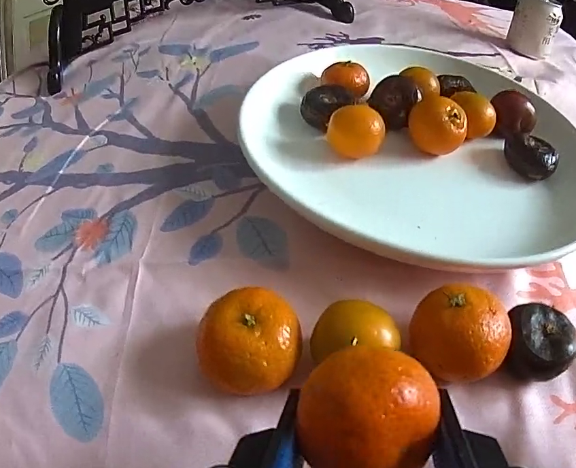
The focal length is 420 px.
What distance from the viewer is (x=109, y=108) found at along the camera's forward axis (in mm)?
356

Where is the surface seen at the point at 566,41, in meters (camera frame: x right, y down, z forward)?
(0.432, -0.341, 0.527)

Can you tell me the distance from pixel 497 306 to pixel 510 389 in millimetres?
43

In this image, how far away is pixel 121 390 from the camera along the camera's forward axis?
0.566 feet

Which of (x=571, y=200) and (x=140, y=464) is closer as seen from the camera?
(x=140, y=464)

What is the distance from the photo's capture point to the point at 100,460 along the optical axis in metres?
0.149

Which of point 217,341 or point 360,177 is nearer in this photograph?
point 217,341

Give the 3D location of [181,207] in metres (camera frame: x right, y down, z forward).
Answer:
(-0.066, -0.017, 0.253)

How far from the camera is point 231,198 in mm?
257

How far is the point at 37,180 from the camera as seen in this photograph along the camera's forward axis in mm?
291

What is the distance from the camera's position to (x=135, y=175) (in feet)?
0.918

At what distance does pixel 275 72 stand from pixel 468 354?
0.244 metres

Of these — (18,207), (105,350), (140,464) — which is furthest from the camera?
(18,207)

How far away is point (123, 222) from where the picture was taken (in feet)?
0.811

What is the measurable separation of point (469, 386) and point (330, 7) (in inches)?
20.77

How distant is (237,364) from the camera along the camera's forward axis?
154 millimetres

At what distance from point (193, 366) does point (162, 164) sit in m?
0.158

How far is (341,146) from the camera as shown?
0.257 meters

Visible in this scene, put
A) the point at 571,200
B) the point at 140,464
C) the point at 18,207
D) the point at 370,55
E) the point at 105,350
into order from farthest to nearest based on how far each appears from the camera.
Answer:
1. the point at 370,55
2. the point at 18,207
3. the point at 571,200
4. the point at 105,350
5. the point at 140,464

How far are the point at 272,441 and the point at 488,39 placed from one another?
22.80 inches

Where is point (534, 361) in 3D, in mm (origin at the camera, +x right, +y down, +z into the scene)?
(109, 55, 156)

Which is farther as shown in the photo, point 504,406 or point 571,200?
point 571,200

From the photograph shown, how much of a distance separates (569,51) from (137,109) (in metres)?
0.597
